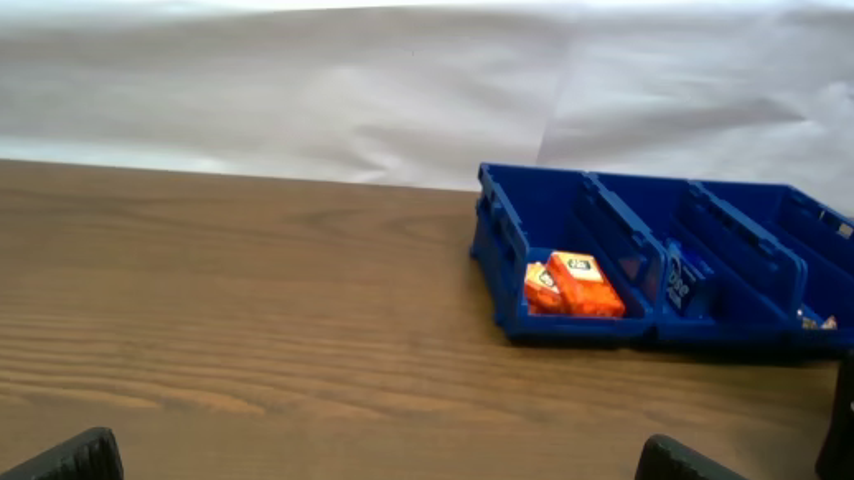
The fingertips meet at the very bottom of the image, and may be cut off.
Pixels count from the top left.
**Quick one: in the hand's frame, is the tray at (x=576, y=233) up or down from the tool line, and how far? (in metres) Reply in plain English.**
The gripper should go 0.108 m down.

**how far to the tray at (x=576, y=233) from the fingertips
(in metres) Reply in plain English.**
That's about 0.420 m.

